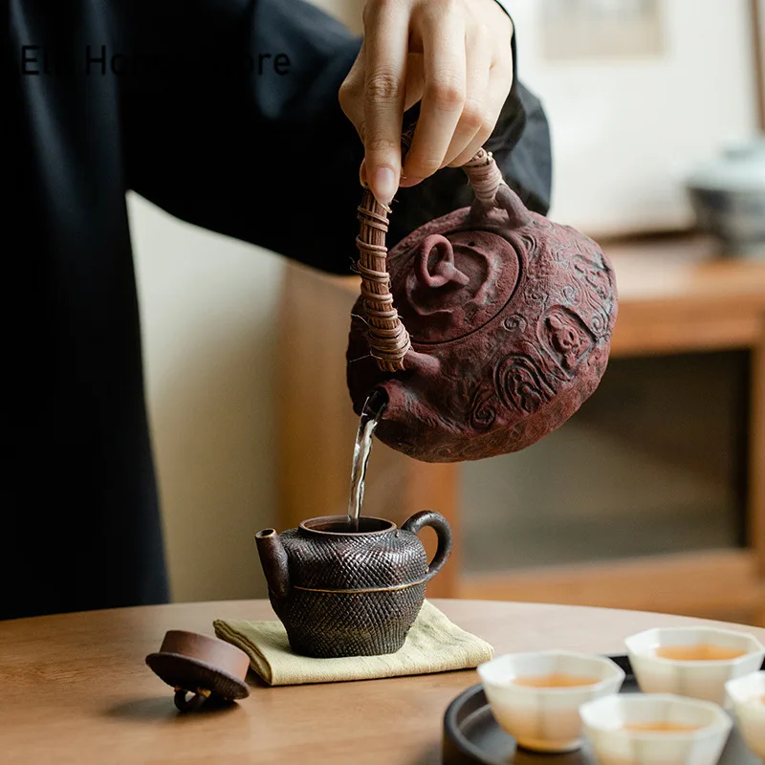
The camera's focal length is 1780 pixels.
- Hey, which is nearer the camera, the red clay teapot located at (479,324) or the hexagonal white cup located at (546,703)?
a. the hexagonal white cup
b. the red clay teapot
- a
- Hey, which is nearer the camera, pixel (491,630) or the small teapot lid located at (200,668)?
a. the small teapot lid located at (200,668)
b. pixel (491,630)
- a
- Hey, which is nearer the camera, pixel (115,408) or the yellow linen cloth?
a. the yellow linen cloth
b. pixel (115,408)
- a
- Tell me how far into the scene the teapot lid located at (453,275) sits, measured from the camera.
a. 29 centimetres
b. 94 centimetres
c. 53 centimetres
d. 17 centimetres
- b
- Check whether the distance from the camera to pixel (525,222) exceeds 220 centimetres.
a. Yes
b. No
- b
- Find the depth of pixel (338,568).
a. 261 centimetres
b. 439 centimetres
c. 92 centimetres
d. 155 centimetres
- c
